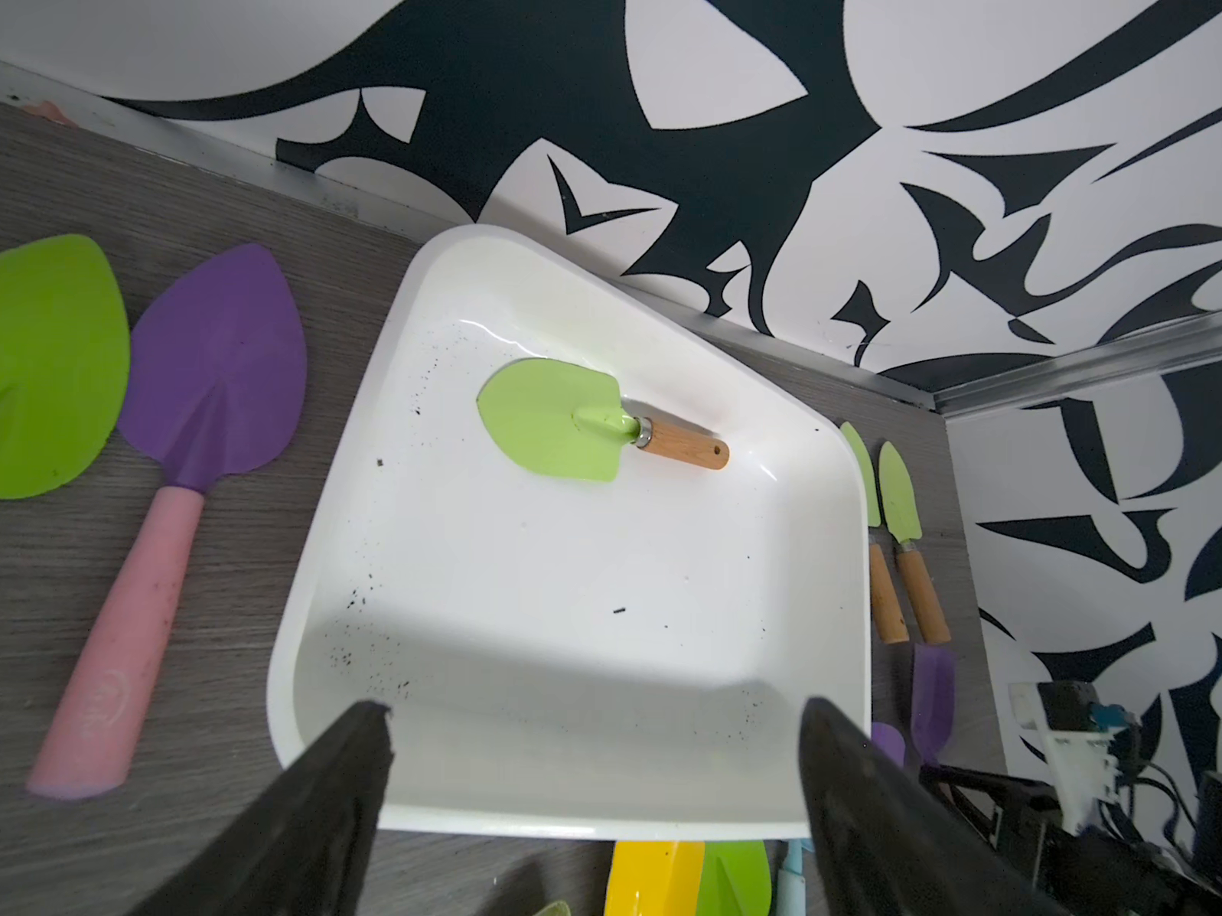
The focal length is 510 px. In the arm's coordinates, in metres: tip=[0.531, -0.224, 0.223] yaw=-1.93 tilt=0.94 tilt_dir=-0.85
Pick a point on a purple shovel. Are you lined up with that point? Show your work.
Purple shovel: at (217, 380)
Spot straight below the gripper: (370, 668)
Offset right in the picture ≈ -0.082 m
Offset up in the picture ≈ 0.119 m
Picture right, in the arm's axes = (cos(yaw), sin(yaw)) = (cos(-1.93), sin(-1.93)) = (-0.352, -0.936)
Picture up, in the arm's axes = (-sin(yaw), cos(yaw)) = (0.936, -0.352)
Move = offset right * picture right + offset up * picture up = -0.082 * (-0.352, -0.936) + 0.119 * (0.936, -0.352) = (0.140, 0.035) m
New position = tip + move = (0.531, -0.224) + (0.140, 0.035) = (0.671, -0.189) m
Length of the move = sqrt(0.140^2 + 0.035^2) = 0.144 m
Lined up (within 0.02 m)? 0.144 >= 0.02, so no
